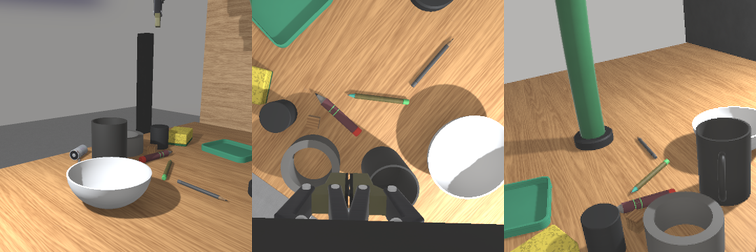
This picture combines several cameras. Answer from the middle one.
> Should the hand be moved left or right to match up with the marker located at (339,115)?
left
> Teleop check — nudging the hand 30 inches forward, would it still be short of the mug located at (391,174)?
no
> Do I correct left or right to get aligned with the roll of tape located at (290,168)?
left
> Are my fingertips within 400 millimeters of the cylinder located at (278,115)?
yes
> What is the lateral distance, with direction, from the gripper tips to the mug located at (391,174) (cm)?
right 8.1
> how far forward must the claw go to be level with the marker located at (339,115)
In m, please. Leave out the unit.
0.298
